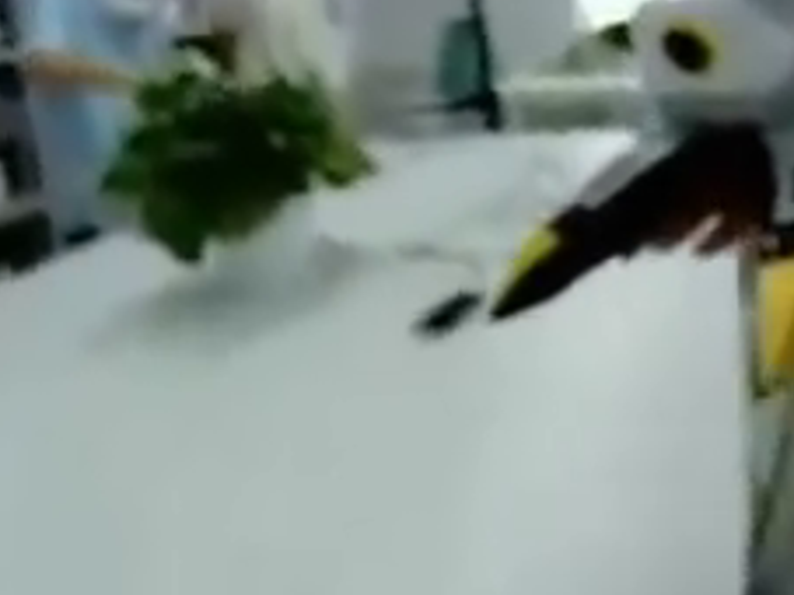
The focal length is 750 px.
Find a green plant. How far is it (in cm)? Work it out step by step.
Pixel: (225, 155)
Endpoints: (112, 202), (321, 94)
Apparent size = √((321 − 112)² + (202 − 94)²) = 235 px
Actual size ≈ 30.2 cm
Depth = focal length × actual size / apparent size = 750 × 30.2 / 235 = 96.4 cm
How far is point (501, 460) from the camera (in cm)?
55.8
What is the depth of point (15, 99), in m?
2.78
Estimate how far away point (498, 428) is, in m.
0.60
